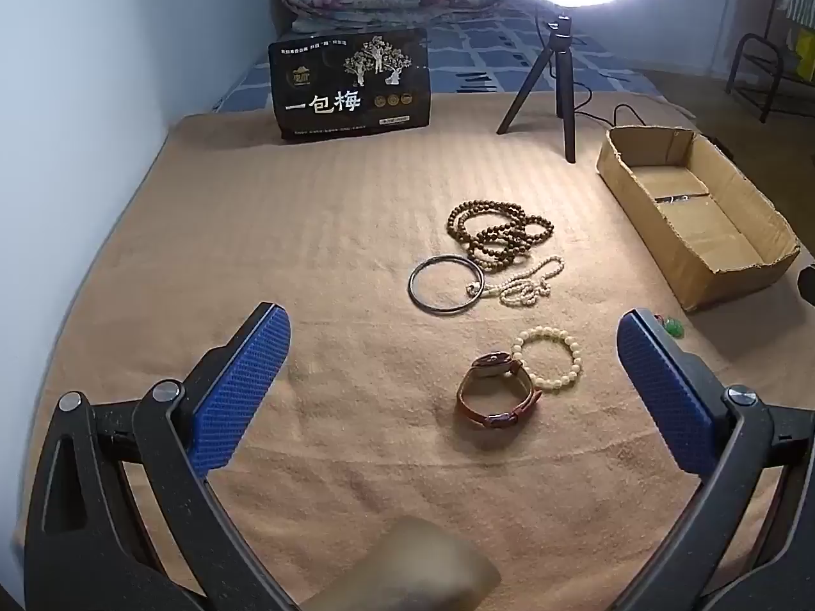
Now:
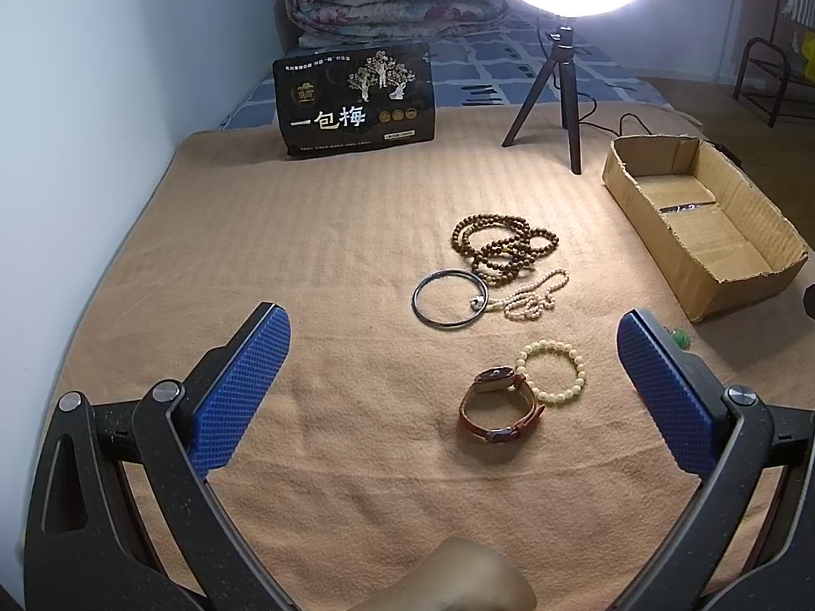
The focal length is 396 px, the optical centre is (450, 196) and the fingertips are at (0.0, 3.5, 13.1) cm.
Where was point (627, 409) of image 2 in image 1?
[622, 395]
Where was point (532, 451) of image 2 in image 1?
[530, 436]
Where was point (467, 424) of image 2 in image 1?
[465, 409]
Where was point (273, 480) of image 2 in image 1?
[270, 467]
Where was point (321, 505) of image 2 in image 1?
[319, 492]
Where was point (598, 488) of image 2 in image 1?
[595, 474]
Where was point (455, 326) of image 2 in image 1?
[452, 311]
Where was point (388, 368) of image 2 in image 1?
[385, 352]
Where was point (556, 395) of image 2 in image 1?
[553, 381]
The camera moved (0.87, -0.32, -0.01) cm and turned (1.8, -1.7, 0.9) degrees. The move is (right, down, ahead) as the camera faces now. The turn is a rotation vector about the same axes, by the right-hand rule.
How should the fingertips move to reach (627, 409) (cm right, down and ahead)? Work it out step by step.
Match in image 1: (622, 395)
Lens distortion: too large to triangulate
Depth by eye: about 26.0 cm
Right of the camera: about 14.2 cm
Down from the camera: about 17.2 cm
Offset = (right, down, depth) - fingertips = (14.2, 17.2, 26.0) - (0.0, 3.5, 13.1) = (14.2, 13.7, 12.9) cm
Between the fingers? no
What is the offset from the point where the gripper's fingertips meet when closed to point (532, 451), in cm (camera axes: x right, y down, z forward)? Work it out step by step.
Match in image 1: (530, 436)
Lens distortion: too large to triangulate
Depth by eye: about 24.2 cm
Right of the camera: about 6.1 cm
Down from the camera: about 18.8 cm
Offset = (right, down, depth) - fingertips = (6.1, 18.8, 24.2) - (0.0, 3.5, 13.1) = (6.1, 15.3, 11.1) cm
Between the fingers? no
